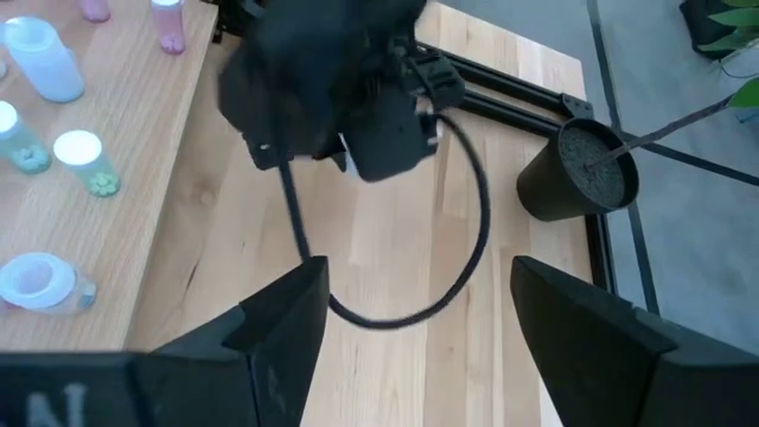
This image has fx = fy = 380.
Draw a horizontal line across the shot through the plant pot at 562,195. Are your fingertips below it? Yes.
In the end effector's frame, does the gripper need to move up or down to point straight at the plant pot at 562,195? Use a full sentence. To aim directly at the plant pot at 562,195, the end effector must shift, in its own frame, down.
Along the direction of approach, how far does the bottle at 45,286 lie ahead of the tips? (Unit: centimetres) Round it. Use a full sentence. The fingertips would draw level with the bottle at 45,286 after a forward move of 10 centimetres.
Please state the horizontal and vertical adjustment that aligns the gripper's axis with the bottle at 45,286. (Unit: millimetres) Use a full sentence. The in-plane displacement from the gripper axis to the bottle at 45,286 amounts to 214 millimetres left and 65 millimetres down.
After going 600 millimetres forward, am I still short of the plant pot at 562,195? no
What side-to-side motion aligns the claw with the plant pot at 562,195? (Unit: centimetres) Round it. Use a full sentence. The sideways correction needed to align the end effector with the plant pot at 562,195 is 20 centimetres right.
